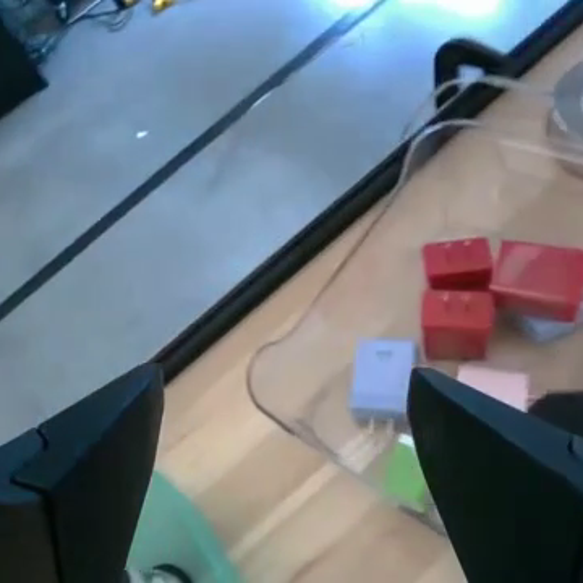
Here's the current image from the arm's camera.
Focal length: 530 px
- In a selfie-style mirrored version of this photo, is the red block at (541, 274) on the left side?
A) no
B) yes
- B) yes
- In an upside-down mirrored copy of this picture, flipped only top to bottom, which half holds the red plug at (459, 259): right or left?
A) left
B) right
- B) right
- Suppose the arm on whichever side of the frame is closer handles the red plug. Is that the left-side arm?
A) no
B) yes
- A) no
